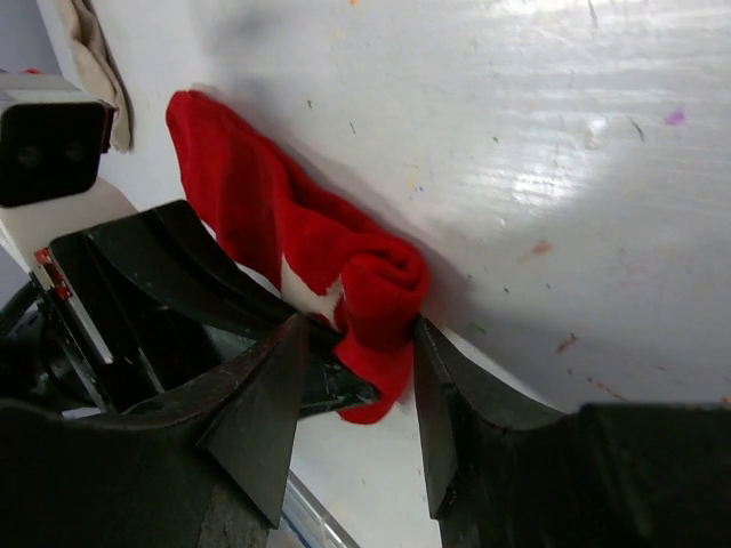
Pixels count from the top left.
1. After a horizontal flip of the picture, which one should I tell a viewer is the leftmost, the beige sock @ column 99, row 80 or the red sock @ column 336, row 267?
The red sock
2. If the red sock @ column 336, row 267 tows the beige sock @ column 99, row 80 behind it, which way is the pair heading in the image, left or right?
Right
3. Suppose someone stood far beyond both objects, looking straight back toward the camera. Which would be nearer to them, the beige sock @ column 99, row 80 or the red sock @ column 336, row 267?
The beige sock
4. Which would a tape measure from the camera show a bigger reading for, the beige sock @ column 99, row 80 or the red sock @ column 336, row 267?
The beige sock
